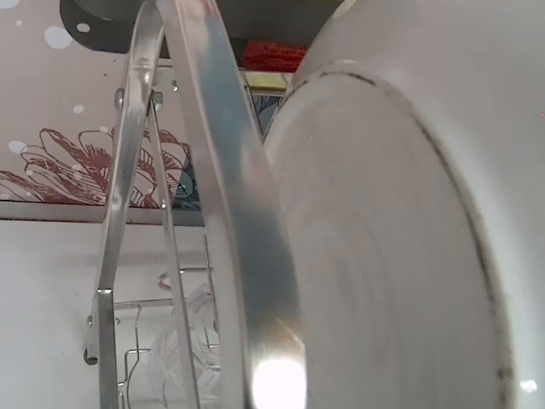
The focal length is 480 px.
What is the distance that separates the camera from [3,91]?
0.413m

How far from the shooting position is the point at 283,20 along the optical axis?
9.11 inches

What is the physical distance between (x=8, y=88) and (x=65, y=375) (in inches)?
10.38

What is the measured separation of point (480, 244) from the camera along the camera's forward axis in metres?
0.097

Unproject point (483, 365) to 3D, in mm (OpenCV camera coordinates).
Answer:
(36, 26, 98)

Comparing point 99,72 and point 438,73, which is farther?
point 99,72

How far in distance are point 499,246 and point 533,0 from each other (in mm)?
43

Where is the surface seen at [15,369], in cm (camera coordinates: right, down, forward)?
(-24.1, 14.5, 41.7)

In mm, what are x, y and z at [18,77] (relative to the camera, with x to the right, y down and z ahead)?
(-240, -112, 407)

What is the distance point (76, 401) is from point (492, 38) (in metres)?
0.442

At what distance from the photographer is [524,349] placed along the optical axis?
93 millimetres

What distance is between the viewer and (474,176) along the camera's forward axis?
99 millimetres

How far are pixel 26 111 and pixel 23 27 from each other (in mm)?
93

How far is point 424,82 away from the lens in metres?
0.109

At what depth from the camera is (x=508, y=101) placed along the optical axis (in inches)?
3.89

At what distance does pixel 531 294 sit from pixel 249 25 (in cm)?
17.6

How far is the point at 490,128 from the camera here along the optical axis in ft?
0.327

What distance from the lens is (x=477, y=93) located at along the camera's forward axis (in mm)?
102

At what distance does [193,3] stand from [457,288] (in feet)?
0.277
